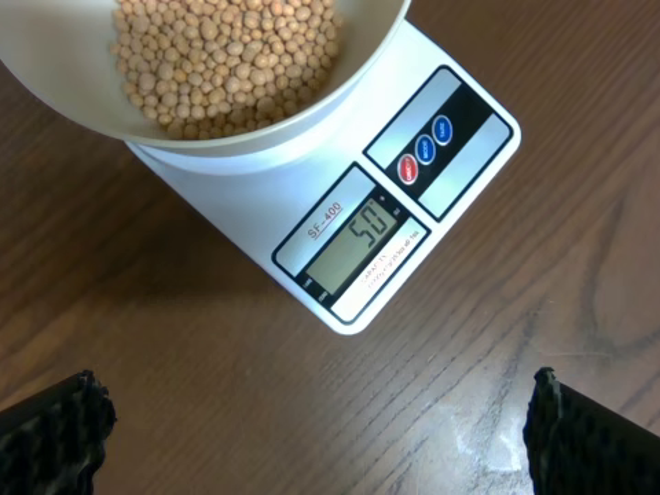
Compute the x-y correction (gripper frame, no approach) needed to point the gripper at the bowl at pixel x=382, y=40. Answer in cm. right: 2.2 cm, then up: 6.9 cm
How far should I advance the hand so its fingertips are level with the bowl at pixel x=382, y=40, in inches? about 4.2 in
